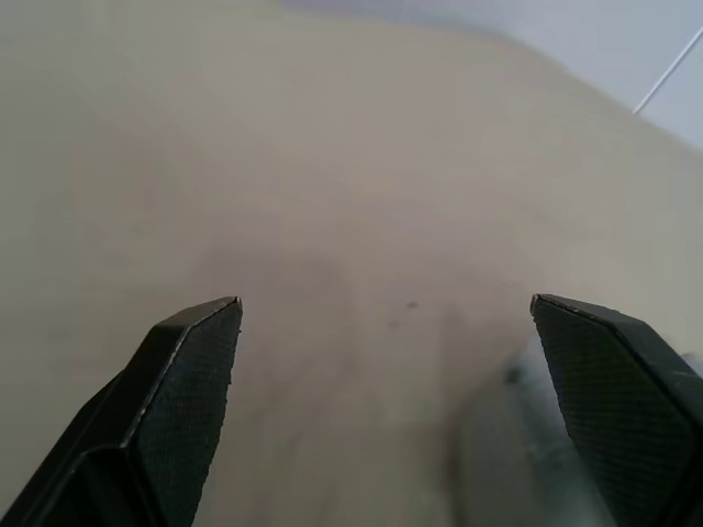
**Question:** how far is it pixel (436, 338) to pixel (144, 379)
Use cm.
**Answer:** 10.4 centimeters

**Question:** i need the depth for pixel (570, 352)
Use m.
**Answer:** Roughly 0.087 meters.

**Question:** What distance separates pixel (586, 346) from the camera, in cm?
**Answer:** About 8.0 centimeters from the camera.

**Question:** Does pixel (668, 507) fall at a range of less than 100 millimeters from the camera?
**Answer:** Yes.

